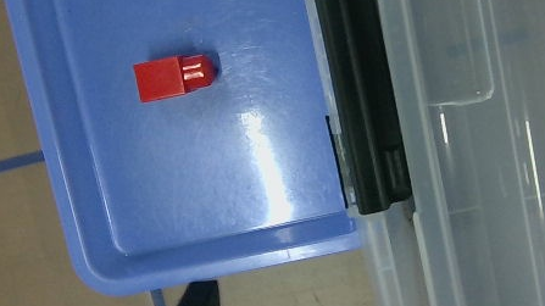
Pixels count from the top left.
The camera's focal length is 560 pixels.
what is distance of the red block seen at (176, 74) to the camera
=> 0.443 m
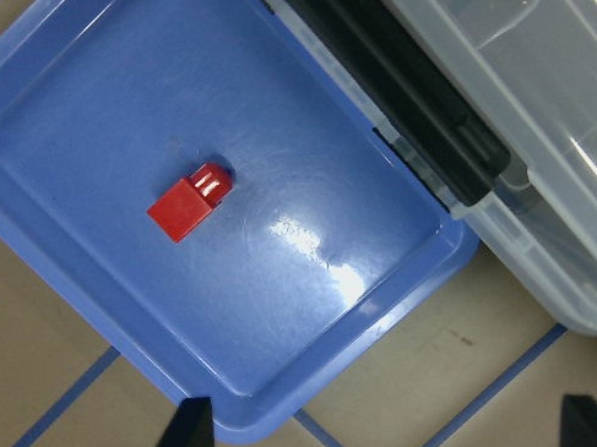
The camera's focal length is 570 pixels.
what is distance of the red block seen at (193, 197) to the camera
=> 0.393 m
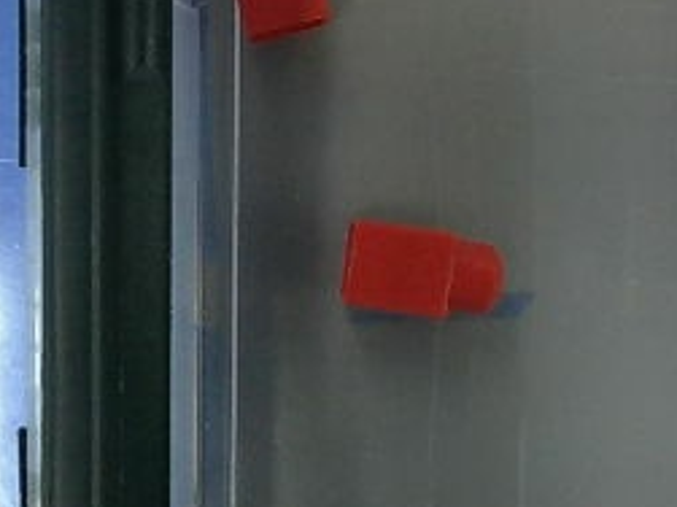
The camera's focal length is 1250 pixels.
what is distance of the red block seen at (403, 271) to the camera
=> 0.447 m
